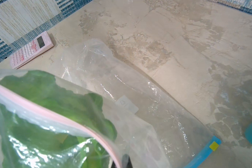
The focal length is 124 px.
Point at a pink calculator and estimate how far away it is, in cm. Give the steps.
Pixel: (32, 49)
Edge pixels: (10, 63), (51, 37)
Size in pixels = √((51 - 10)² + (63 - 37)²) = 49 px
Actual size ≈ 16.2 cm
Depth = focal length × actual size / size in pixels = 124 × 16.2 / 49 = 41.0 cm
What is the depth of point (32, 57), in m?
0.416
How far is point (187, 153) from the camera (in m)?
0.220
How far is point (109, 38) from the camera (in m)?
0.396
